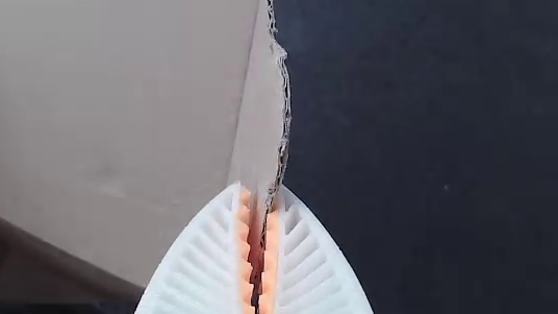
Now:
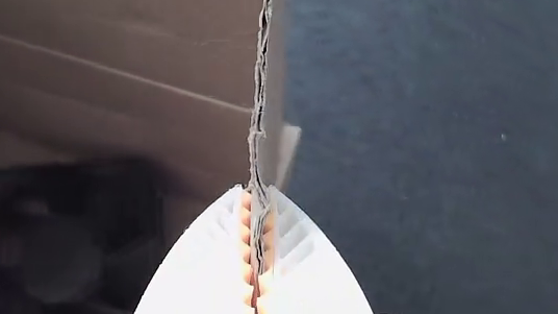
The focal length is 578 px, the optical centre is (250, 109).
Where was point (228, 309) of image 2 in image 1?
moved
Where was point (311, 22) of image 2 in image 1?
hidden
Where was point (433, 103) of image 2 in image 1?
[369, 163]
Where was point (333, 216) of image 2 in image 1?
hidden
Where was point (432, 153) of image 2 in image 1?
[371, 222]
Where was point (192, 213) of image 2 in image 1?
out of view
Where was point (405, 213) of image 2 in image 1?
hidden
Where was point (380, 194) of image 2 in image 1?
hidden
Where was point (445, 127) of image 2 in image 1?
[383, 188]
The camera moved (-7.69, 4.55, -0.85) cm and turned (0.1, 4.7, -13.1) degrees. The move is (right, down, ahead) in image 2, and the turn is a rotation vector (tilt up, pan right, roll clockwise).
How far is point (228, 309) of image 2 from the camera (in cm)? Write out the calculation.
Match in image 1: it moved, so can't triangulate
Estimated depth ≈ 10.8 cm
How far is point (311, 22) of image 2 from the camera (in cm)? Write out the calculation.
Match in image 1: hidden, so can't triangulate
Estimated depth ≈ 36.4 cm
